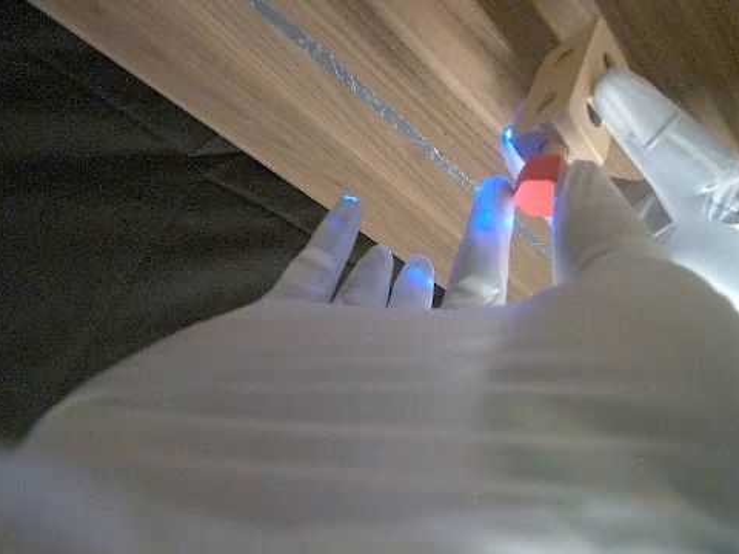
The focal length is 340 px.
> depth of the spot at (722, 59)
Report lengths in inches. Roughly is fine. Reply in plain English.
Relative to the camera, the spot at (722, 59) sits at a depth of 8 in.
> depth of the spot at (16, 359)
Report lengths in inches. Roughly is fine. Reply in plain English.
Relative to the camera, the spot at (16, 359) sits at a depth of 17 in.
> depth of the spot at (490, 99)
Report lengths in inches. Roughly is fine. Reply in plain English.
Relative to the camera, the spot at (490, 99) sits at a depth of 12 in.
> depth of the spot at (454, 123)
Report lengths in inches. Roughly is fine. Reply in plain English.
Relative to the camera, the spot at (454, 123) sits at a depth of 13 in.
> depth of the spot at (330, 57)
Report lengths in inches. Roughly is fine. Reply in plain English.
Relative to the camera, the spot at (330, 57) sits at a depth of 13 in.
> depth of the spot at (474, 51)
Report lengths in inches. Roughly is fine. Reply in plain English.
Relative to the camera, the spot at (474, 51) sits at a depth of 11 in.
